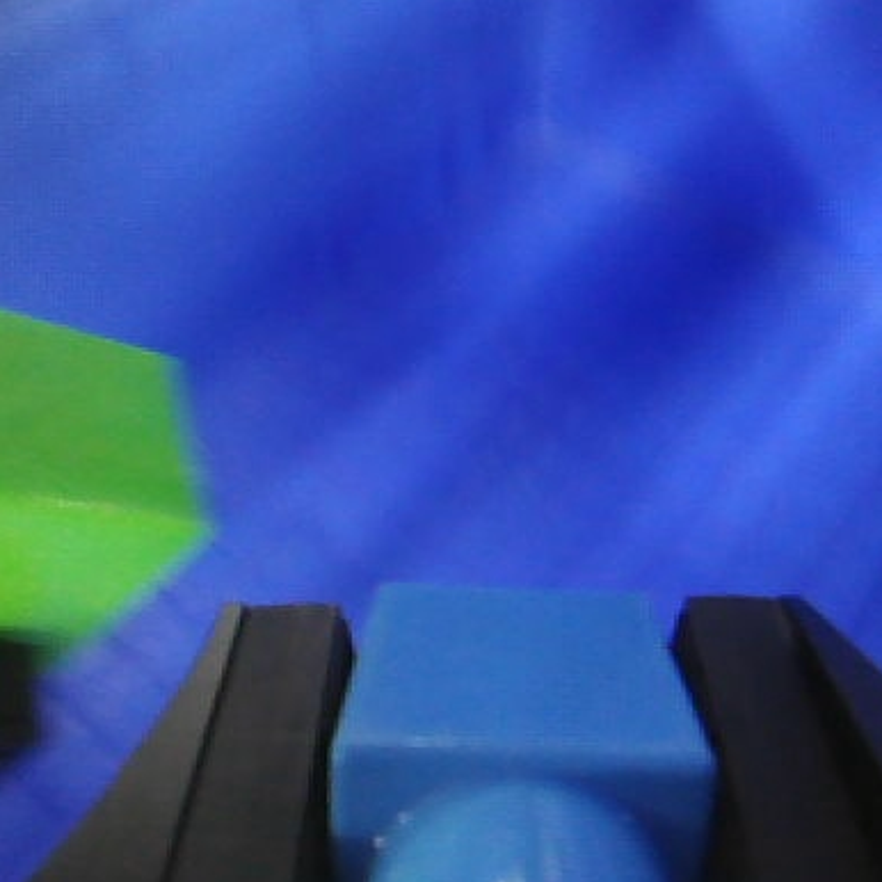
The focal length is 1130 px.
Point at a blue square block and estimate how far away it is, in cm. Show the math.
Pixel: (485, 686)
Edges: (337, 738), (705, 743)
Size in the image = √((705 − 337)² + (743 − 738)²) = 368 px
Physical size ≈ 2.8 cm
Distance from the camera = focal length × physical size / size in the image = 1130 × 2.8 / 368 = 8.6 cm
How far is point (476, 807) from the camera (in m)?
0.082
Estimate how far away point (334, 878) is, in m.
0.083
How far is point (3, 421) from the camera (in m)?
0.136
